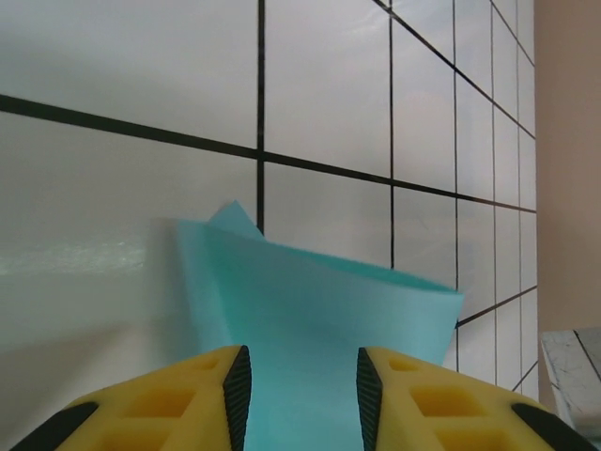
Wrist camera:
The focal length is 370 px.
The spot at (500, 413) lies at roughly 0.061 metres from the camera.
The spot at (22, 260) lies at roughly 0.087 metres from the camera.
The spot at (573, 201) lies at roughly 0.513 metres from the camera.
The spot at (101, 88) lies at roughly 0.101 metres from the camera.
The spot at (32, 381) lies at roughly 0.088 metres from the camera.
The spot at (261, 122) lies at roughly 0.143 metres from the camera.
